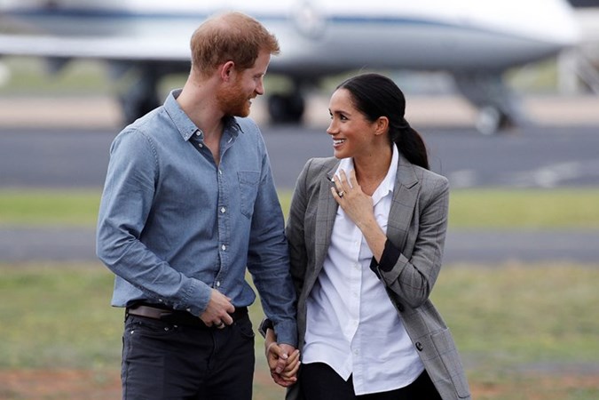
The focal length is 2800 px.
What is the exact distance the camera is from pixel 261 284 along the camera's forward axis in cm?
866

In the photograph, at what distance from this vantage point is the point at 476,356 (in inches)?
671

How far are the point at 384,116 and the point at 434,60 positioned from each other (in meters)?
55.6

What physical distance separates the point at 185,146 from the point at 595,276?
15949 mm

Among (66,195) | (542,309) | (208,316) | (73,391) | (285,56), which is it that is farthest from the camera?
(285,56)

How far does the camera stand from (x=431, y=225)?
8.39 m

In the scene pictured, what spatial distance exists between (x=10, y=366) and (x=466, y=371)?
2.61 meters

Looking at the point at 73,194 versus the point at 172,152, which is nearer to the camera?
the point at 172,152

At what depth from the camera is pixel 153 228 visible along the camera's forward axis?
813 centimetres

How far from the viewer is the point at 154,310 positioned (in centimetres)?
818

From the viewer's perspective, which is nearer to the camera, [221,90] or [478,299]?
[221,90]

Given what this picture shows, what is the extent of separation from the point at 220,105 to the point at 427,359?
97cm

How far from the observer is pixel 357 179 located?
28.0ft

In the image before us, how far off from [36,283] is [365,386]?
14.8 meters

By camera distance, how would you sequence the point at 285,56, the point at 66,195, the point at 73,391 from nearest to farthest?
the point at 73,391 → the point at 66,195 → the point at 285,56

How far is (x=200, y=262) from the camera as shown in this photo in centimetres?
817

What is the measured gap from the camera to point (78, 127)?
70.2 metres

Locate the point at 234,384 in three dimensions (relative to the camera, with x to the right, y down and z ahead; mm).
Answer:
(-195, 554, 8422)

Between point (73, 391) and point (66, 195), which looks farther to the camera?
point (66, 195)

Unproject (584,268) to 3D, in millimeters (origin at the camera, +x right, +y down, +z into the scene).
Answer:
(2504, 597, 24625)

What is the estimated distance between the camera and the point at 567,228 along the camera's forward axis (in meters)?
30.7

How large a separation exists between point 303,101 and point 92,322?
53679 mm

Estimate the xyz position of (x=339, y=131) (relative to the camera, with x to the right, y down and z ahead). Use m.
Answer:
(0.12, -0.21, 8.37)
